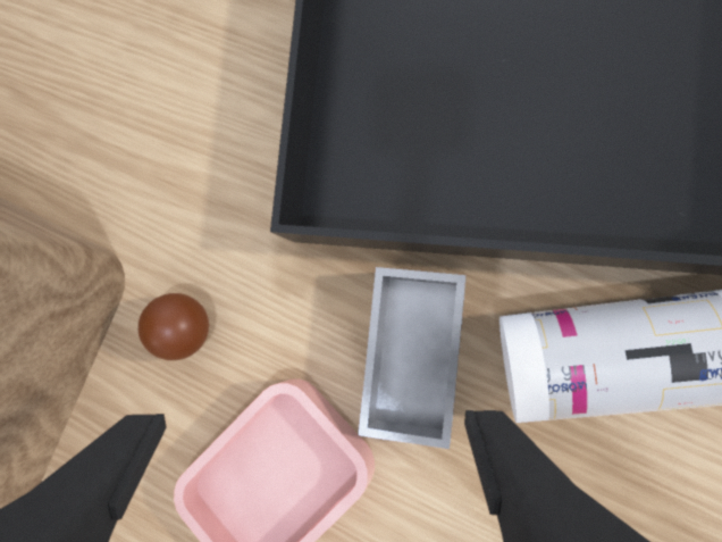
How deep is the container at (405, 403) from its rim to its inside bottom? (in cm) 2.5 centimetres
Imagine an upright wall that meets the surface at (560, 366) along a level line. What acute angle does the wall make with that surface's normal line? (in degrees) 3°
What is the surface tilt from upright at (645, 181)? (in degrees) 90°
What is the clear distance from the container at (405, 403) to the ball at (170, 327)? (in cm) 9.8 centimetres
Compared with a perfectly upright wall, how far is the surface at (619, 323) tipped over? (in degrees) 49°
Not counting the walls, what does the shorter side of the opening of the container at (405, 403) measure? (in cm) 3.9 centimetres
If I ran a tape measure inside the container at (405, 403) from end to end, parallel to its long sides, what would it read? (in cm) 8.1 centimetres
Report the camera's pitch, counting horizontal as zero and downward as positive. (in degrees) 78°
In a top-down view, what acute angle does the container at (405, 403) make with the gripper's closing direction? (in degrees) 83°
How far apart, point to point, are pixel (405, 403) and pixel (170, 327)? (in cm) 13.8 centimetres
